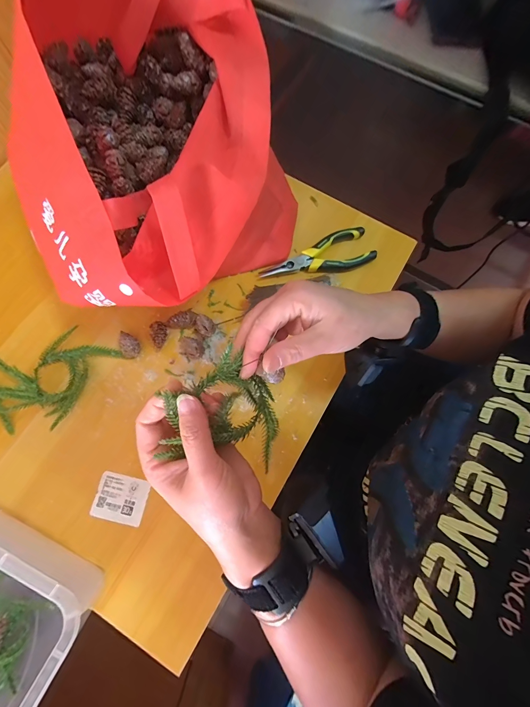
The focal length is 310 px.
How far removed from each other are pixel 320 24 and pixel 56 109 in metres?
0.483

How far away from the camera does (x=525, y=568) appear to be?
0.164 metres

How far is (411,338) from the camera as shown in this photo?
283mm

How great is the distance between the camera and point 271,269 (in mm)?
420

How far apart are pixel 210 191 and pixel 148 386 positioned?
0.767 ft

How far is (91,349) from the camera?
38.9 cm

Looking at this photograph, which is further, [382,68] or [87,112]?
[382,68]

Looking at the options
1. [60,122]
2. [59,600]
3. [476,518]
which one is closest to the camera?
[476,518]

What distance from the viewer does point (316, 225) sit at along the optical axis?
0.472 m

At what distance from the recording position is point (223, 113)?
0.312 meters

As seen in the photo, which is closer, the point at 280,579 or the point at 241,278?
the point at 280,579

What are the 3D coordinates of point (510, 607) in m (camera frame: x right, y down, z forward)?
(0.127, 0.132, 0.159)

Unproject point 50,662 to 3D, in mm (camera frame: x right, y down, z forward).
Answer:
(-139, 200, 198)

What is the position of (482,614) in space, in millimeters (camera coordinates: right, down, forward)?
(116, 139, 163)

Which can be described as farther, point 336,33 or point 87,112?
point 336,33

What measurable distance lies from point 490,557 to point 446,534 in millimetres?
23

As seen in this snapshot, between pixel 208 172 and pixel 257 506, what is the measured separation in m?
0.292

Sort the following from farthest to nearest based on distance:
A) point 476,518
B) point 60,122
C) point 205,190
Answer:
point 205,190
point 60,122
point 476,518

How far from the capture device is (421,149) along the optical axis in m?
0.621

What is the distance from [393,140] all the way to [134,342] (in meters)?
0.669

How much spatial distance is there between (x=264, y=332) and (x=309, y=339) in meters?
0.033

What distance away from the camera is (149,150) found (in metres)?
0.378

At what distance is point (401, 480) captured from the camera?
0.775 ft
